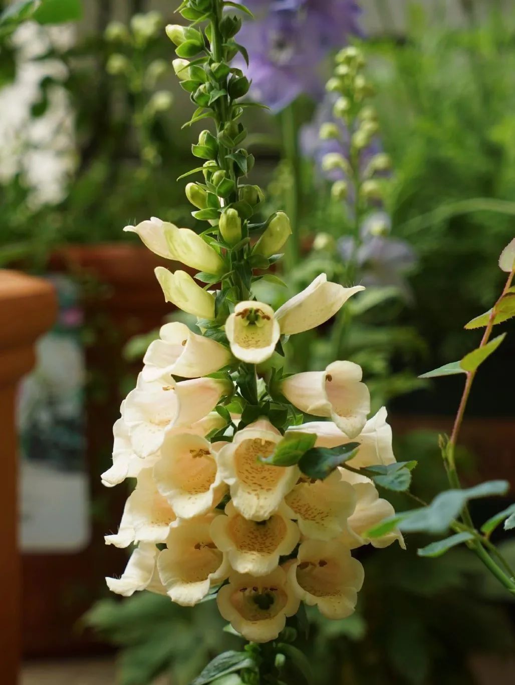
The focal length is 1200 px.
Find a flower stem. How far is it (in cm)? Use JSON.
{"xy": [295, 181], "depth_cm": 102.0}
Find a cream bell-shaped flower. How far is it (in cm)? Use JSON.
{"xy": [366, 440], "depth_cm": 51.6}
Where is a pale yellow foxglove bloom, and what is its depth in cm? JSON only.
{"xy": [168, 408], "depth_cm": 51.3}
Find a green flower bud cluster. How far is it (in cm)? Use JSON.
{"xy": [358, 133], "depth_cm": 95.4}
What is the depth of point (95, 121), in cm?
137.9
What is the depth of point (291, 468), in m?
0.49
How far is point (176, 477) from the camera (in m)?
0.50
